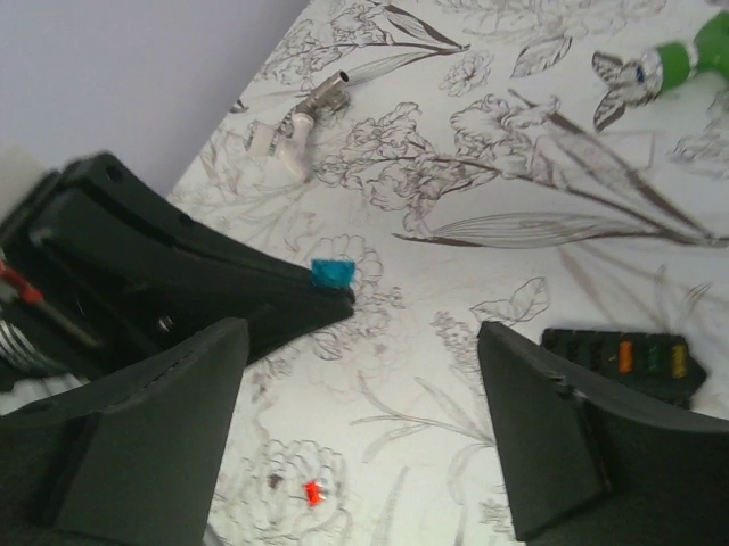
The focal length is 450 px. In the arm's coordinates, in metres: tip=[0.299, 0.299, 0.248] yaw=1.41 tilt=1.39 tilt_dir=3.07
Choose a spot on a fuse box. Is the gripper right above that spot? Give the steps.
Fuse box: pixel (625, 364)
Spot straight below the gripper: (497, 435)
Gap right in the picture ≈ 0.095 m
Gap up in the picture ≈ 0.032 m
Picture right, in the arm's axes = (cos(yaw), sin(yaw)) = (cos(1.41), sin(1.41)) = (0.160, 0.987)
Picture up, in the arm's axes = (-sin(yaw), cos(yaw)) = (-0.987, 0.160)
Move = gap right · picture right + gap up · picture up = 0.095 · (0.160, 0.987) + 0.032 · (-0.987, 0.160) = (-0.016, 0.099) m
Target = tip + move = (0.299, 0.299) + (-0.016, 0.099) = (0.283, 0.398) m
Distance to move = √((-0.016)² + 0.099²) = 0.100 m
Lined up (within 0.02 m)? 0.100 ≥ 0.02, so no
